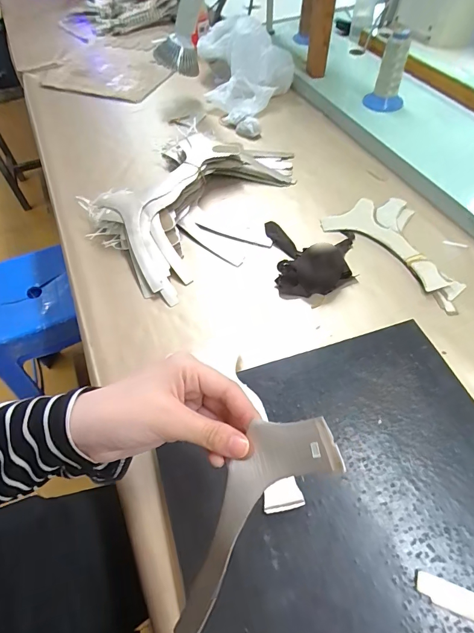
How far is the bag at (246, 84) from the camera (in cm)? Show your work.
Edges: (200, 37), (267, 106)
Physical size ≈ 18.0 cm
Size in the image = √((267 − 200)² + (106 − 37)²) = 96 px
Focal length ≈ 370 px
Distance from the camera = focal length × physical size ÷ size in the image = 370 × 18.0 ÷ 96 = 69.4 cm
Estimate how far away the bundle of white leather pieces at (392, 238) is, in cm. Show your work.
Edges: (320, 220), (457, 312)
Physical size ≈ 22.3 cm
Size in the image = √((457 − 320)² + (312 − 220)²) = 165 px
Distance from the camera = focal length × physical size ÷ size in the image = 370 × 22.3 ÷ 165 = 50.0 cm
